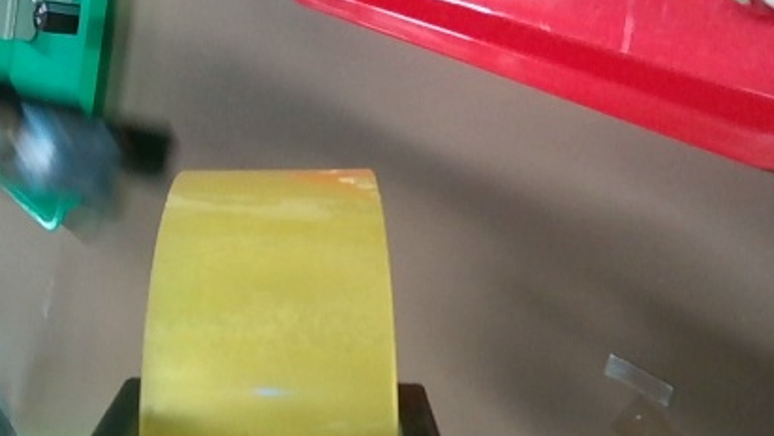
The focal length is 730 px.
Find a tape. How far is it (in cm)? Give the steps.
Pixel: (271, 393)
Endpoints: (143, 388), (395, 388)
Size in the image = 395 - 143 = 252 px
Actual size ≈ 4.7 cm
Depth = focal length · actual size / size in the image = 730 · 4.7 / 252 = 13.6 cm
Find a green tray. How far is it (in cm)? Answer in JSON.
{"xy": [53, 68], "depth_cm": 75.7}
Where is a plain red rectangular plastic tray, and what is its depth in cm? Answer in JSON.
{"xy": [617, 23], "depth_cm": 33.2}
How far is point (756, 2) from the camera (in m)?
0.26
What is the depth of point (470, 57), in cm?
36.3
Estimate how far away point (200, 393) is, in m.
0.13
